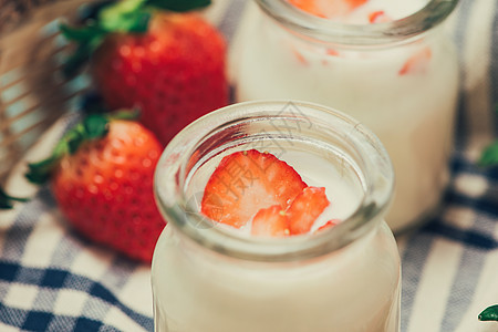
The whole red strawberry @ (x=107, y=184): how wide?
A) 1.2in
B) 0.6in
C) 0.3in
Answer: A
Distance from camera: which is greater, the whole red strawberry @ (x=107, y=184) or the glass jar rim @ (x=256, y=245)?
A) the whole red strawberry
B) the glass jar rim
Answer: A
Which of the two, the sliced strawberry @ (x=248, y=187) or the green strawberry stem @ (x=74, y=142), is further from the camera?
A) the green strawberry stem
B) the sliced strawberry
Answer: A
